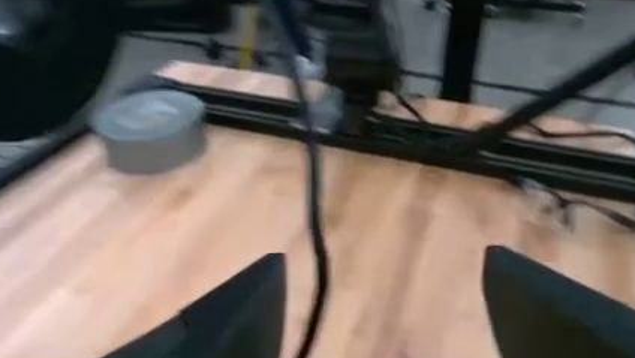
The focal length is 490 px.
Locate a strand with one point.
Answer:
(318, 250)

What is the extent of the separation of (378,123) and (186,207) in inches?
10.61

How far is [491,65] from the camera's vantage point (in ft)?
8.85

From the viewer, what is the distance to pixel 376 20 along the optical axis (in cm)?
19.0

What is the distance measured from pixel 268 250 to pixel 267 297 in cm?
40.7

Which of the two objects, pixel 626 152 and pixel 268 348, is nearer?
pixel 268 348

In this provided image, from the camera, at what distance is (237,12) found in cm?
19.1

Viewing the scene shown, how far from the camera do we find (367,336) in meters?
0.41

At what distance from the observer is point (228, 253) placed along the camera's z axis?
494 mm

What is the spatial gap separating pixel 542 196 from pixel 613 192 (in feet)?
0.26

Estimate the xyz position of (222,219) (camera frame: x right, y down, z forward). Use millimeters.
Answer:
(-104, 45, 538)

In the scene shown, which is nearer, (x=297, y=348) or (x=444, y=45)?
(x=297, y=348)

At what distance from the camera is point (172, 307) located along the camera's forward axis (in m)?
0.44

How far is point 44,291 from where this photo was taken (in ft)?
1.51

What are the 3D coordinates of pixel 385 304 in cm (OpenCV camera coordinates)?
(6.2, 11.4, 43.3)

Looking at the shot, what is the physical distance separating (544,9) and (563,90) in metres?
3.27

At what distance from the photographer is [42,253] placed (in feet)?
1.65

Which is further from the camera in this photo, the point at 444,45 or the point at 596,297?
the point at 444,45
